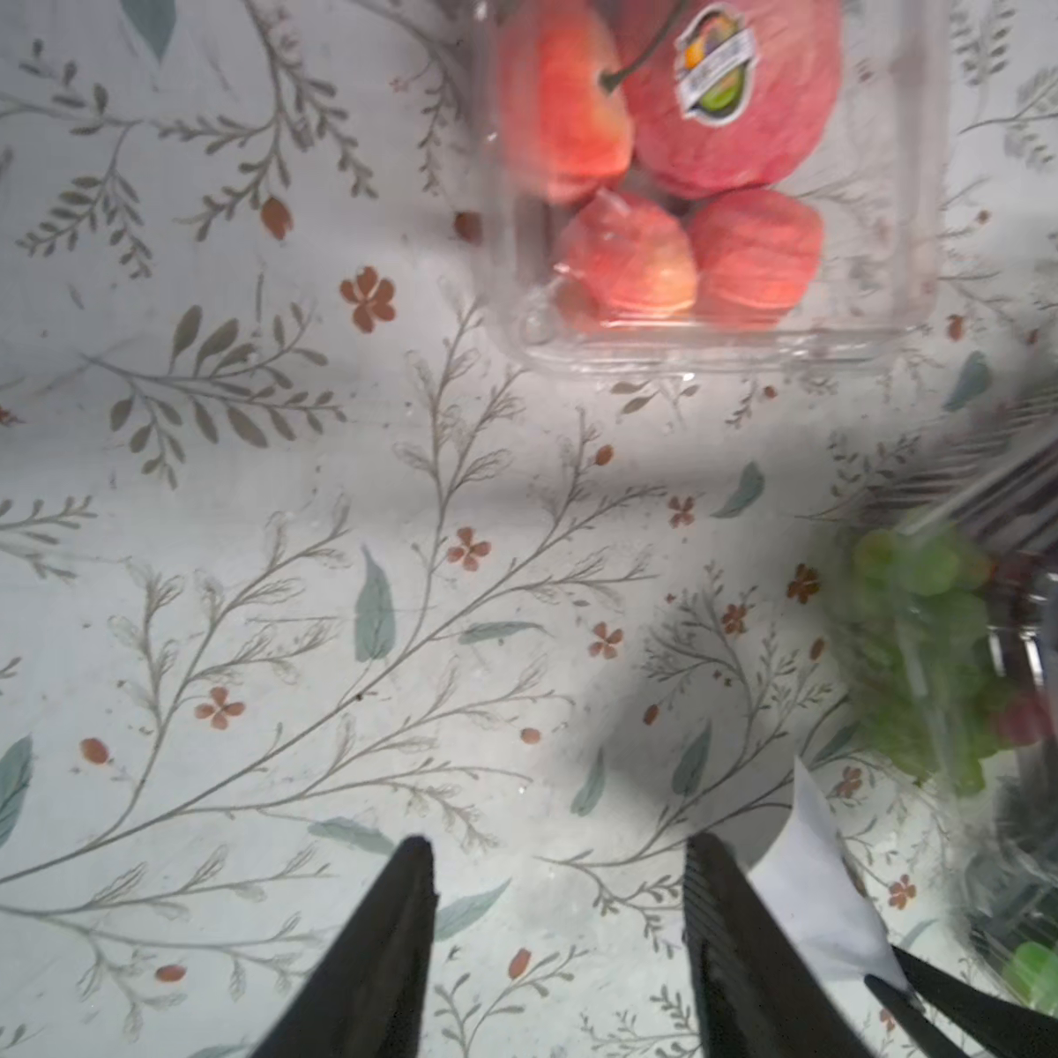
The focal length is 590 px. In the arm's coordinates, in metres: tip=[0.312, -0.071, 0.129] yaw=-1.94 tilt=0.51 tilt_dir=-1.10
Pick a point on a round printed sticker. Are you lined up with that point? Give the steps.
Round printed sticker: pixel (716, 56)
Spot straight below the gripper: (437, 657)
Offset right in the image ≈ 0.053 m
Offset up in the image ≈ 0.145 m
Image right, in the arm's axes = (cos(yaw), sin(yaw)) = (cos(-1.94), sin(-1.94)) = (-0.361, -0.933)
Image up, in the arm's axes = (-sin(yaw), cos(yaw)) = (0.933, -0.361)
Move = offset right × image right + offset up × image up = 0.053 × (-0.361, -0.933) + 0.145 × (0.933, -0.361) = (0.116, -0.102) m
New position = tip + move = (0.312, -0.071) + (0.116, -0.102) = (0.428, -0.173) m
Length of the move = √(0.116² + (-0.102)²) = 0.154 m
Lined up (within 0.02 m)? 0.154 ≥ 0.02, so no
